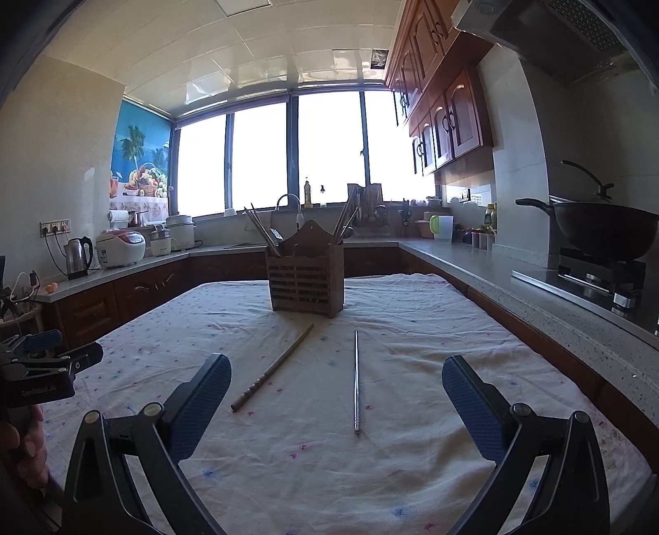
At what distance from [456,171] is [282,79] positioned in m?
1.76

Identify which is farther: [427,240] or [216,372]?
[427,240]

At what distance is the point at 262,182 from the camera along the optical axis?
7.188 ft

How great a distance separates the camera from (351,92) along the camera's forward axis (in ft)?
6.34

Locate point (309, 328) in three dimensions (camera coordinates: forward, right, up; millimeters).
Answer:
(425, -42, -78)

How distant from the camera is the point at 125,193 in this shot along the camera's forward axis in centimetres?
149.2

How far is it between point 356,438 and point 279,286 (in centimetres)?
37.7

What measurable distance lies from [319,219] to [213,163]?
4.257 feet

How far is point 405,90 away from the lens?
4.497 ft

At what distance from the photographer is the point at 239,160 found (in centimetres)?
214.9

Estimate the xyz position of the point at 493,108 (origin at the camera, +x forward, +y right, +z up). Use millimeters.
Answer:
(706, 653, 720)

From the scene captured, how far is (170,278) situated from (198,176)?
1.37 metres

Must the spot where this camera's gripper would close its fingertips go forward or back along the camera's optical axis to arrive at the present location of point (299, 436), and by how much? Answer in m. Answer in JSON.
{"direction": "forward", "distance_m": 0.062}

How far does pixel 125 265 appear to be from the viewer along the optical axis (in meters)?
1.09

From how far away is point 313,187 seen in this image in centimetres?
210.7

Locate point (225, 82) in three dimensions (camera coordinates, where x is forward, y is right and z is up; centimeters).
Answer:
(160.9, -99.4, 182.7)

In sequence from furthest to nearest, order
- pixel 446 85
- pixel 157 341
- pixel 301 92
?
pixel 301 92
pixel 446 85
pixel 157 341

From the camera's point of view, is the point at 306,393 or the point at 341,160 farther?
the point at 341,160

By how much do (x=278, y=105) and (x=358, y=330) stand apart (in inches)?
97.56

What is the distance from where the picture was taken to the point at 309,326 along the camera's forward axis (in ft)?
1.42

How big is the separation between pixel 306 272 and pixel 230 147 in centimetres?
230.5

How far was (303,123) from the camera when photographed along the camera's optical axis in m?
2.04

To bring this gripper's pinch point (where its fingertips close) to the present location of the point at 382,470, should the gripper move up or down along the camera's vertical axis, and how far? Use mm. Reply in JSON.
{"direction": "down", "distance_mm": 104}

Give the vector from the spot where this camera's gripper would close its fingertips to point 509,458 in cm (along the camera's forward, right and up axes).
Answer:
(-8.6, 4.6, -1.1)

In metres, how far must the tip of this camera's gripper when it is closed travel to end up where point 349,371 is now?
0.18

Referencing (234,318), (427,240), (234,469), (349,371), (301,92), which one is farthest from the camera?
(301,92)

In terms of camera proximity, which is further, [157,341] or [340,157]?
[340,157]
